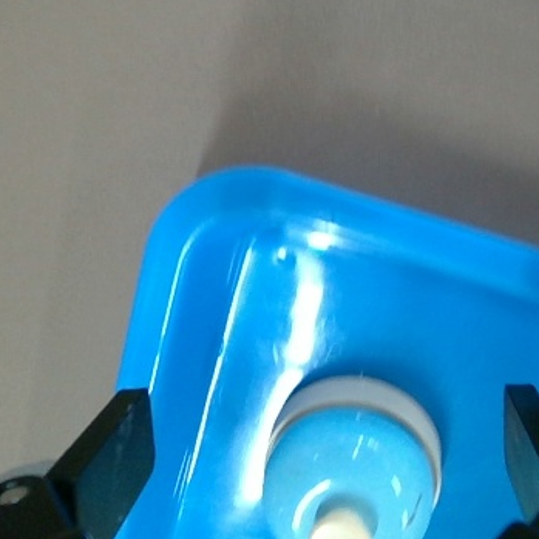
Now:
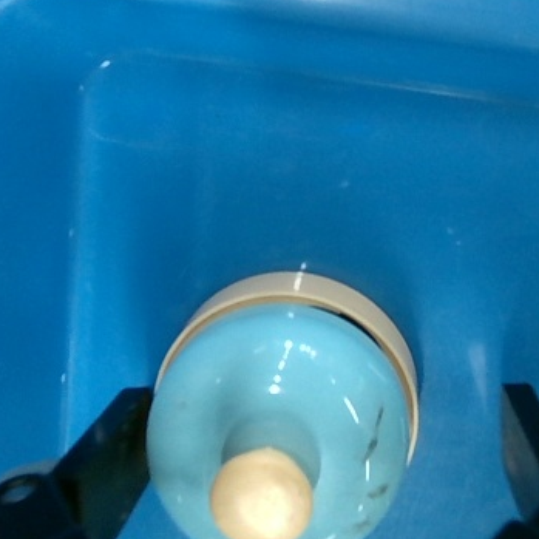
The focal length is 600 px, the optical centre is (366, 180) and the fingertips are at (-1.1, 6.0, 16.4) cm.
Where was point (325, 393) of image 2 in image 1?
[382, 473]
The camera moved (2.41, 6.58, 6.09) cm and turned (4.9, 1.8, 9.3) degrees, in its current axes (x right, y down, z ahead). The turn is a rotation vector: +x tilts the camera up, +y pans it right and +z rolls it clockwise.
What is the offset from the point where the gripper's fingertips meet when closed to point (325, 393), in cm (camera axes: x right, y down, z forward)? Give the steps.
Match in image 1: (382, 473)
Lens distortion: small
With the camera's turn undone = (382, 473) rotated by (-4.9, -1.8, -9.3) degrees = (417, 533)
Disparity in y = 533 − 393 = 140 px
Pixels from centre = 533 − 180 = 353 px
Depth = (focal length × move down − pixels from centre × move ahead) / disparity = (600 × 6.58 − 353 × 6.09) / 140 = (3948 − 2149.77) / 140 = 1798.23 / 140 = 12.8 cm
Right of the camera = (x − centre x) × depth / focal length = (325 − 366) × 12.8 / 600 = -0.9 cm
Down from the camera = (y − centre y) × depth / focal length = (393 − 180) × 12.8 / 600 = 4.5 cm
From the fingertips = (right, down, depth) − fingertips = (-0.9, 4.5, 12.8) − (-1.1, 6.0, 16.4) = (0.2, -1.5, -3.6) cm
Would the fingertips close on that exact spot? maybe
